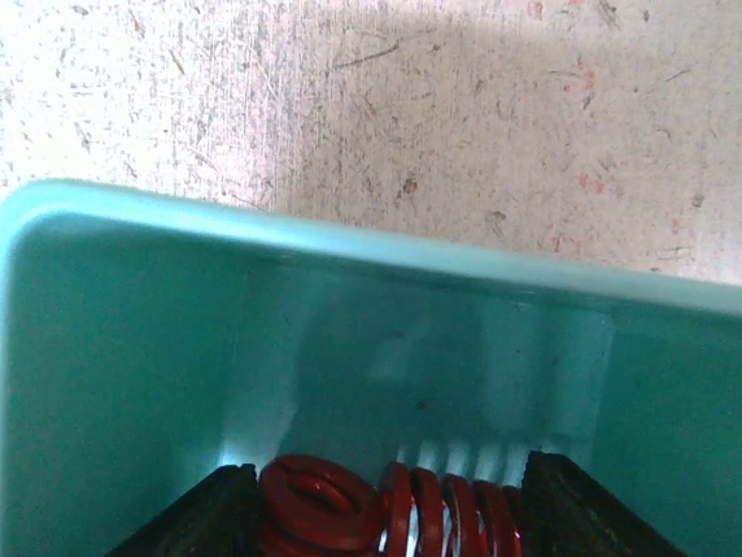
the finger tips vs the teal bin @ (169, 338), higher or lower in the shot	Lower
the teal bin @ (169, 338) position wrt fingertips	Left by 1.5 inches, then up by 1.1 inches, then forward by 0.2 inches
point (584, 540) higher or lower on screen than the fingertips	Lower
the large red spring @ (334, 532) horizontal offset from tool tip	Left by 0.4 inches
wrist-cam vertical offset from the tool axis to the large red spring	Down by 0.4 inches
